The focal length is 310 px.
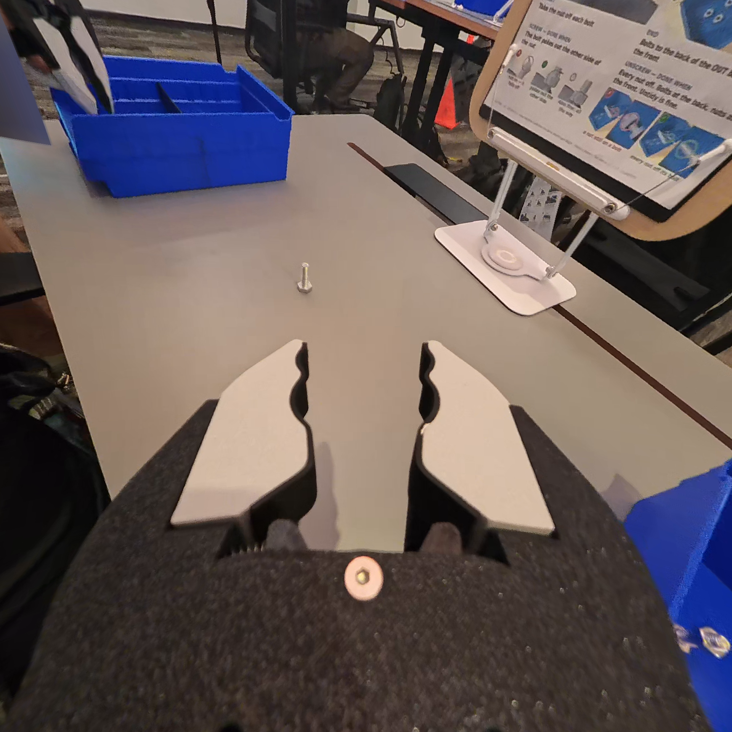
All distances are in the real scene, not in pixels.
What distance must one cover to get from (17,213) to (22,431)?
1.862 meters

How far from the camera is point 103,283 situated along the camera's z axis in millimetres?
346

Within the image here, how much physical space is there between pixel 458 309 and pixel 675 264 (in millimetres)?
998

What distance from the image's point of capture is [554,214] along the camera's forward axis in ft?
4.976

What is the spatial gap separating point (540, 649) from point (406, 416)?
0.282 m

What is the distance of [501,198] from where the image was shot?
0.505 m

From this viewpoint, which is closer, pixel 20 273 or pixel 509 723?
pixel 509 723

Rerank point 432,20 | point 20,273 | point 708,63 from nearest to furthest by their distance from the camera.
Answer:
point 708,63 < point 20,273 < point 432,20

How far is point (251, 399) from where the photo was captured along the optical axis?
0.092 m

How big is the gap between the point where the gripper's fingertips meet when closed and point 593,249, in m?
1.314

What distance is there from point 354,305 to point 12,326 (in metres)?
0.855

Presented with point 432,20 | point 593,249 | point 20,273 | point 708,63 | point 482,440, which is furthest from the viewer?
point 432,20

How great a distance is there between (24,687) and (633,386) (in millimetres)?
552

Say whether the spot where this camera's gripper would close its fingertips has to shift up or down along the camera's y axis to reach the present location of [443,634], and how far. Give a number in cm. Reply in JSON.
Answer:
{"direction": "down", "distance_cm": 4.7}

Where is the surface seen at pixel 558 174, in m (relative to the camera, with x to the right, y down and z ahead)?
(0.233, -0.233, 0.373)

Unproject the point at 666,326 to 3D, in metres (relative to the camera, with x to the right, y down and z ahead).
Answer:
(0.502, -0.065, 0.513)

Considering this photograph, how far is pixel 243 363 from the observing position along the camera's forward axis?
322 millimetres

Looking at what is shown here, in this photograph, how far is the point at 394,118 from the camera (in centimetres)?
243.6

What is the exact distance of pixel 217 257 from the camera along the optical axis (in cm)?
40.6

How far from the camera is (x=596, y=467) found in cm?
33.0

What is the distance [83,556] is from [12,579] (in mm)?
311

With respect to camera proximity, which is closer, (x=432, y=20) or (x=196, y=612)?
(x=196, y=612)

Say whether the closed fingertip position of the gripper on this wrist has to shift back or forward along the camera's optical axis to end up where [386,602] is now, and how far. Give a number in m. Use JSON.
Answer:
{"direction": "back", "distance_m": 0.097}

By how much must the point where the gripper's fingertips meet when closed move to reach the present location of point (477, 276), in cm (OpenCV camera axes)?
(17.8, -13.4, 34.5)

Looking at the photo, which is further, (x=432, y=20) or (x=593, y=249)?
(x=432, y=20)

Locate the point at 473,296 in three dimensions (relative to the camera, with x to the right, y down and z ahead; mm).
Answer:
(163, -105, 463)

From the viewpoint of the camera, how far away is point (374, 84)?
369.5cm
